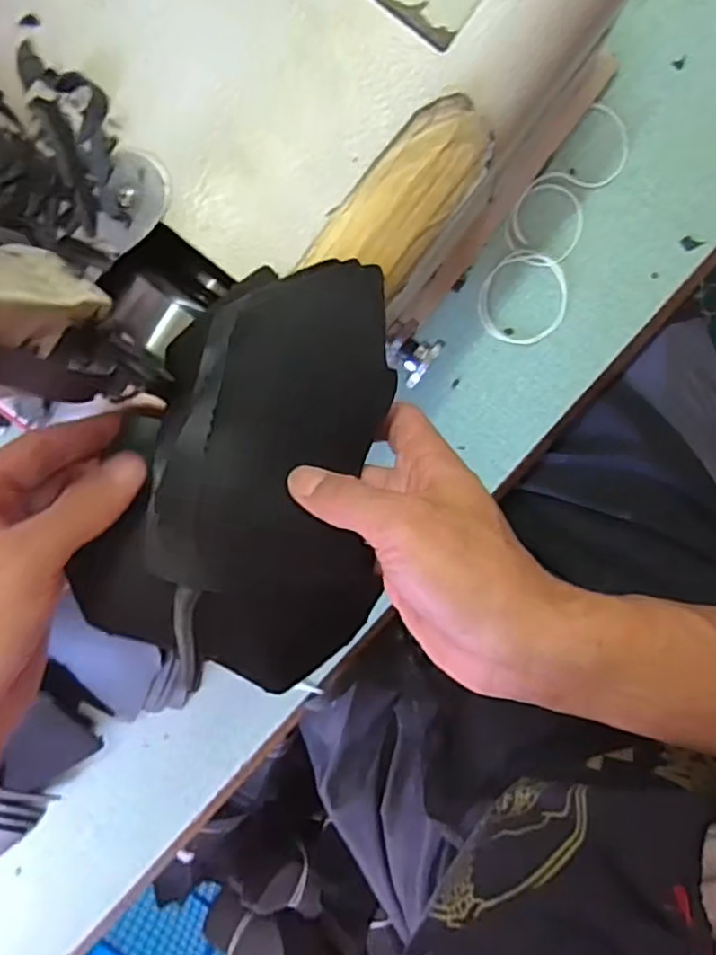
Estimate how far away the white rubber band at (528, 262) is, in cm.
43.4
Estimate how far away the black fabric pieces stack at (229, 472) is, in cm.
29.3
